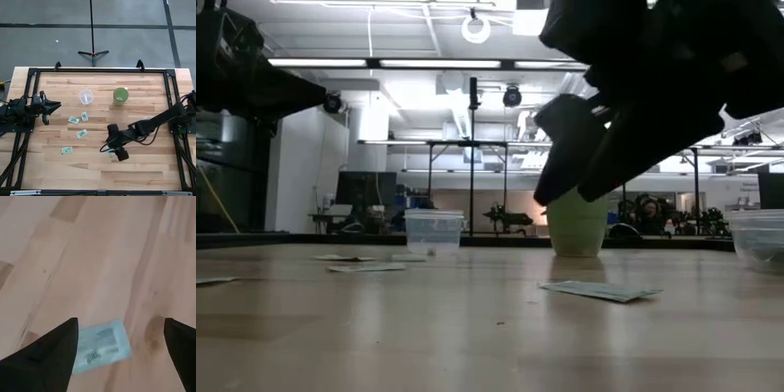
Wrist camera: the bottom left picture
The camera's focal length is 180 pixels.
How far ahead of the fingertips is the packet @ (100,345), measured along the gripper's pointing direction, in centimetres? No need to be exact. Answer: 3 centimetres
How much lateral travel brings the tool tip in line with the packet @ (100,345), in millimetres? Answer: 17 millimetres to the left
